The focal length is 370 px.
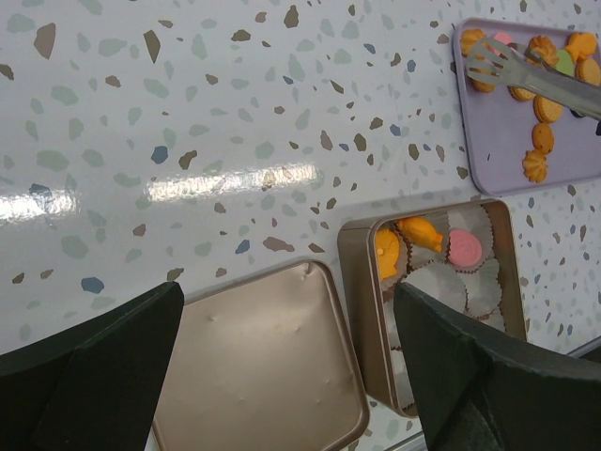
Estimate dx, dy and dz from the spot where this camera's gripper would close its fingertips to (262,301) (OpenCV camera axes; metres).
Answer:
(-0.031, 0.041, 0.180)

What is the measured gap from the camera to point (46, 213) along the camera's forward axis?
264 millimetres

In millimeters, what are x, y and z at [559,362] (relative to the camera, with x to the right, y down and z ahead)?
(48, 25, 69)

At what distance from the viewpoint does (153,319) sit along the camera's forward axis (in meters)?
0.12

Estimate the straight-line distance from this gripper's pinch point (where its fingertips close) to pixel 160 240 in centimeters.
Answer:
18.5

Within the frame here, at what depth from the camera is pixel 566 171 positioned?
0.53 m

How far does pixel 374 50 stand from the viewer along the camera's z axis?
0.39 meters

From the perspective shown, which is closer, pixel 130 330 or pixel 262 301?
pixel 130 330

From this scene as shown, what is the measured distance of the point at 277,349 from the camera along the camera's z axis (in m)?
0.33

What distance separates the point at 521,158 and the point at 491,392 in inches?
19.67

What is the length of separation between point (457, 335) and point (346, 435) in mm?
324

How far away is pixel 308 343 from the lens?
13.60 inches

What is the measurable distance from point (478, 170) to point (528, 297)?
0.19m

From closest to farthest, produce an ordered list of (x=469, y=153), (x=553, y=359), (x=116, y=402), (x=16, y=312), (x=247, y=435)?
(x=553, y=359)
(x=116, y=402)
(x=16, y=312)
(x=247, y=435)
(x=469, y=153)

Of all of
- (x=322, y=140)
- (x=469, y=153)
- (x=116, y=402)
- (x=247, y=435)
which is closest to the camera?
(x=116, y=402)

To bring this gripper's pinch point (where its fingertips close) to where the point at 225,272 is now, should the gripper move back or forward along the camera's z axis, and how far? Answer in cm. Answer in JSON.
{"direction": "forward", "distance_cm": 16.9}

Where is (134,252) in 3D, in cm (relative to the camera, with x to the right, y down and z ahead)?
(-13.6, 1.9, 28.8)

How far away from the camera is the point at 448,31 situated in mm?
441

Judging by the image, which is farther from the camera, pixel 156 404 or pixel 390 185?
pixel 390 185

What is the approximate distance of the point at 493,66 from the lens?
39.0 cm

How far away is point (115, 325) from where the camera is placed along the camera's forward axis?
0.315 ft

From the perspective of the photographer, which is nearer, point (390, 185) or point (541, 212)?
point (390, 185)

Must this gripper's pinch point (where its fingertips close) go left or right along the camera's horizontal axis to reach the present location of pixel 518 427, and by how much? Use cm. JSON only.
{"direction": "right", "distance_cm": 4.5}

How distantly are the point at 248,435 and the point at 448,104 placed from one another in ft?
1.36

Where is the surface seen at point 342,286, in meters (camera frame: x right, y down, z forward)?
(0.036, 0.057, 0.365)

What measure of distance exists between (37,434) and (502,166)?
0.52m

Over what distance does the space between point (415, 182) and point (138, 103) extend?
287 millimetres
